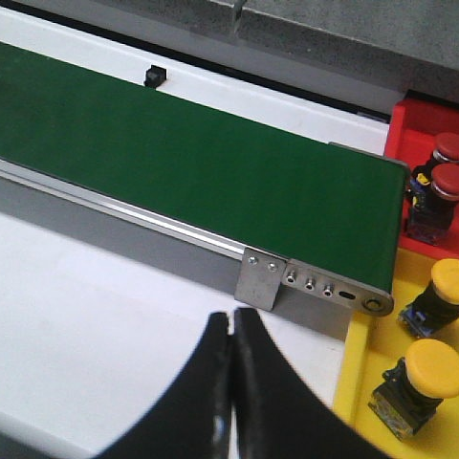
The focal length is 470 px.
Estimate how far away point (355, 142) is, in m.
0.57
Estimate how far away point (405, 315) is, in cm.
38.6
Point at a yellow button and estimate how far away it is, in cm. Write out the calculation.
Pixel: (437, 373)
Opposite edges: (433, 340), (439, 398)
Apparent span = sqrt((439 - 433)**2 + (398 - 340)**2) = 58 px
True span ~ 3.5 cm
Depth = focal length * true span / apparent span = 470 * 3.5 / 58 = 28.4 cm
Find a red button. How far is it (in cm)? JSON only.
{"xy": [454, 147], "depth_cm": 44.7}
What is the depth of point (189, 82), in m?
0.62
